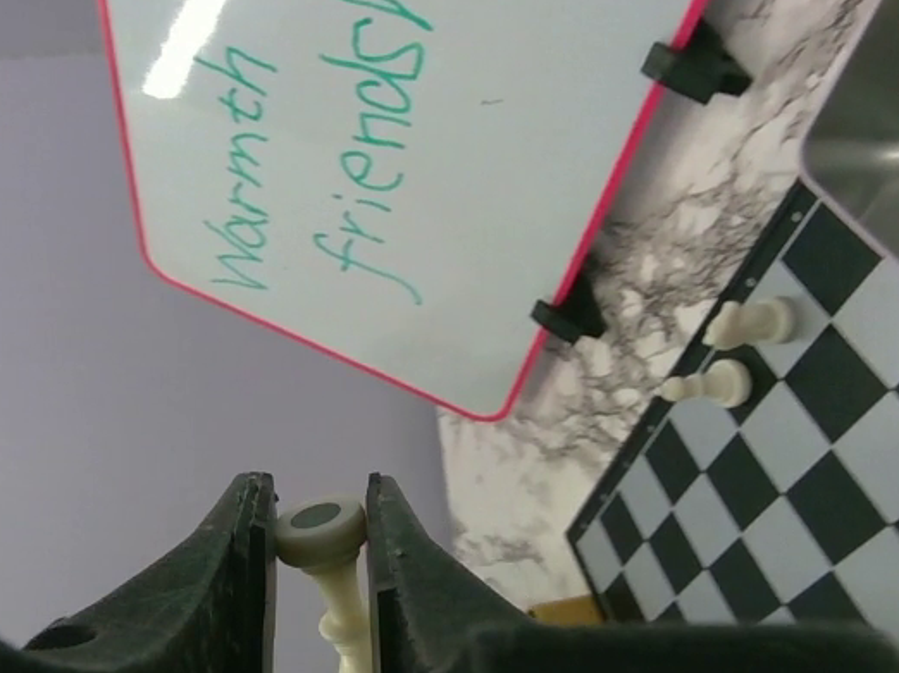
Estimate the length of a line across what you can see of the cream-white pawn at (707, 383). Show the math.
Physical size ≈ 3.5 cm
Endpoints: (662, 383), (751, 383)
Size in pixels = 751 − 662 = 89 px
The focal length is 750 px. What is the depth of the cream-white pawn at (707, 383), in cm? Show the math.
Distance from the camera = focal length × physical size ÷ size in pixels = 750 × 3.5 ÷ 89 = 29.5 cm
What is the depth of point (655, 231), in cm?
36.9
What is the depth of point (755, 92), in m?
0.298
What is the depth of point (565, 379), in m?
0.471
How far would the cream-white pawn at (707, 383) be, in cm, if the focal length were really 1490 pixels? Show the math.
Distance from the camera = focal length × physical size ÷ size in pixels = 1490 × 3.5 ÷ 89 = 58.6 cm
